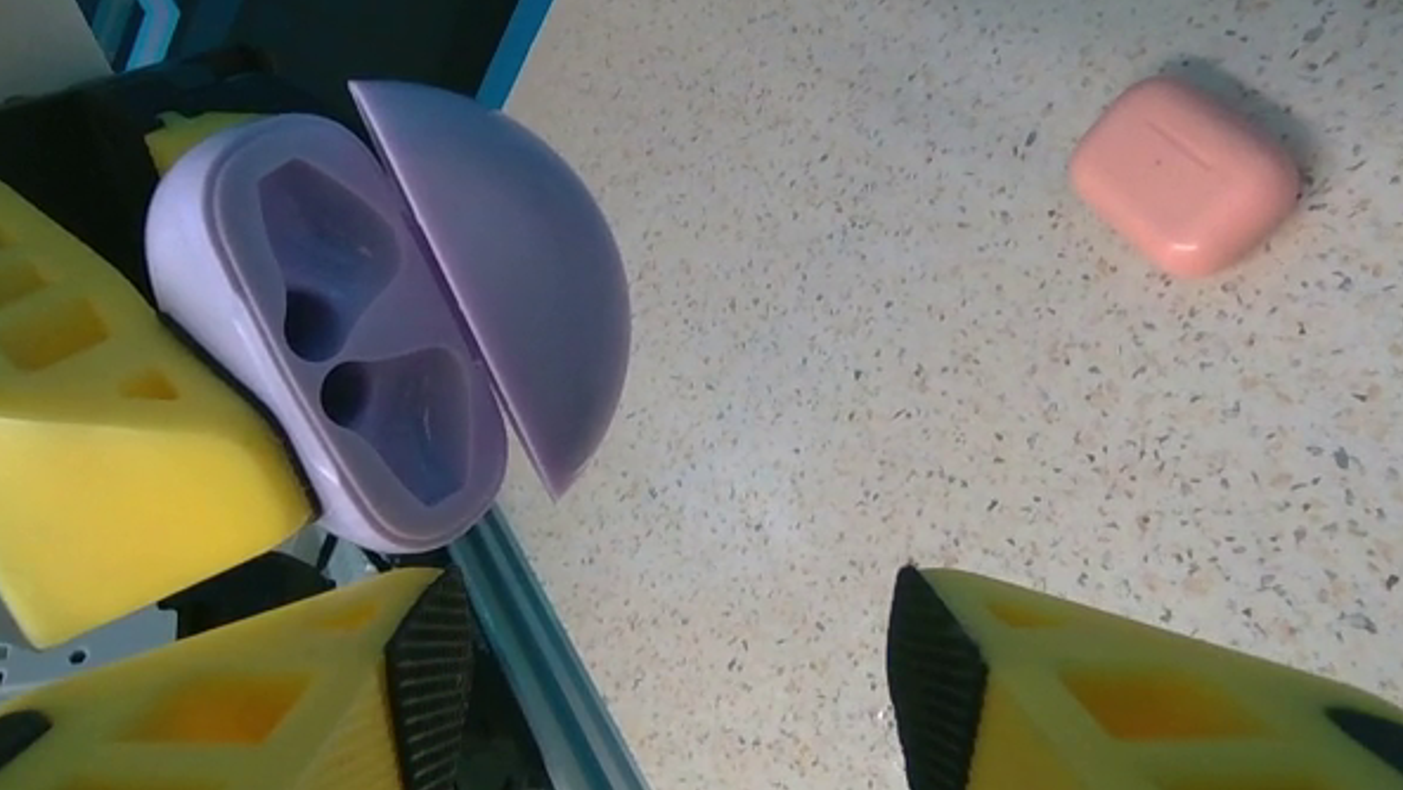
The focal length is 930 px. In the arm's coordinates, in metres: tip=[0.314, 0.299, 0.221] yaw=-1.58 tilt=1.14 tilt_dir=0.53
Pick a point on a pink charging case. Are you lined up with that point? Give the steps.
Pink charging case: at (1184, 173)
Going straight down, the gripper lands at: (1333, 655)
Error right in the picture ≈ 0.003 m
Error up in the picture ≈ 0.123 m
Picture right, in the arm's axes = (cos(yaw), sin(yaw)) = (cos(-1.58), sin(-1.58)) = (-0.009, -1.000)
Picture up, in the arm's axes = (-sin(yaw), cos(yaw)) = (1.000, -0.009)
Move = error right · picture right + error up · picture up = 0.003 · (-0.009, -1.000) + 0.123 · (1.000, -0.009) = (0.123, -0.004) m
Target = tip + move = (0.314, 0.299) + (0.123, -0.004) = (0.437, 0.295) m
Length of the move = √(0.123² + (-0.004)²) = 0.123 m
Lined up (within 0.02 m)? 0.123 ≥ 0.02, so no
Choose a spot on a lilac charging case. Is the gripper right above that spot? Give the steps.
Lilac charging case: at (353, 355)
Going straight down, the gripper lands at: (1333, 655)
Error right in the picture ≈ -0.012 m
Error up in the picture ≈ 0.024 m
Picture right, in the arm's axes = (cos(yaw), sin(yaw)) = (cos(-1.58), sin(-1.58)) = (-0.009, -1.000)
Picture up, in the arm's axes = (-sin(yaw), cos(yaw)) = (1.000, -0.009)
Move = error right · picture right + error up · picture up = -0.012 · (-0.009, -1.000) + 0.024 · (1.000, -0.009) = (0.024, 0.012) m
Target = tip + move = (0.314, 0.299) + (0.024, 0.012) = (0.338, 0.311) m
Length of the move = √(0.024² + 0.012²) = 0.027 m
Lined up (within 0.02 m)? 0.027 ≥ 0.02, so no
